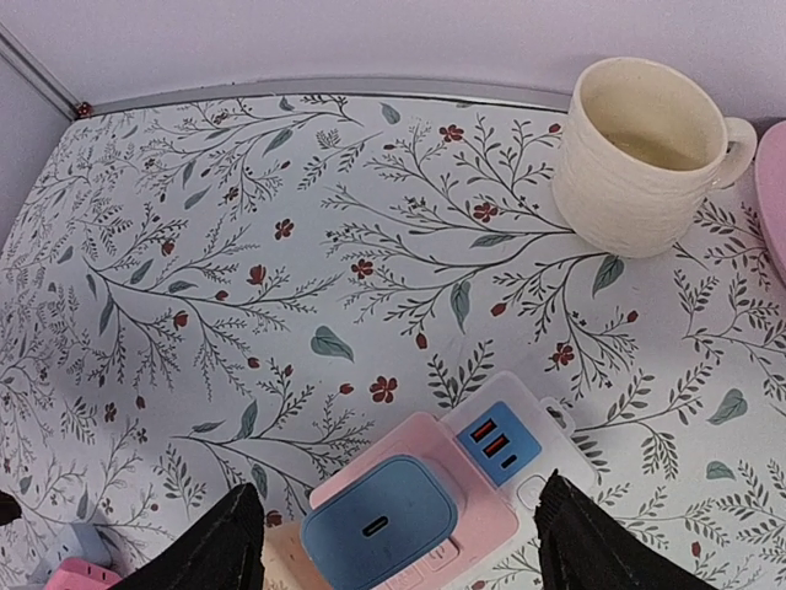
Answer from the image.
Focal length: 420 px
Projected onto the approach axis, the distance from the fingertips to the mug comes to 19.5 cm.
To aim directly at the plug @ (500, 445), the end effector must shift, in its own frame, down.
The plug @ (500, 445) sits 11.2 cm from the gripper's fingertips.
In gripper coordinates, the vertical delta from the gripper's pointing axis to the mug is 7.9 cm up.
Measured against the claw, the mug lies right.
